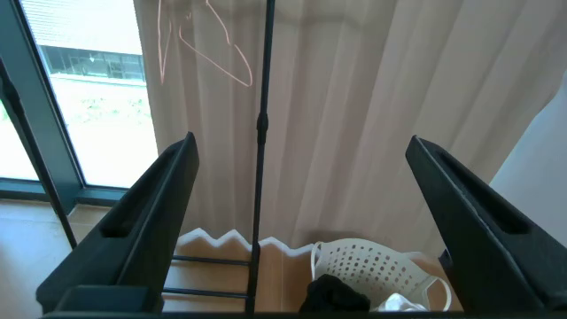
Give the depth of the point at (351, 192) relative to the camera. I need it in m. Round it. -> 1.28 metres
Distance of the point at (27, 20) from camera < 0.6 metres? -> No
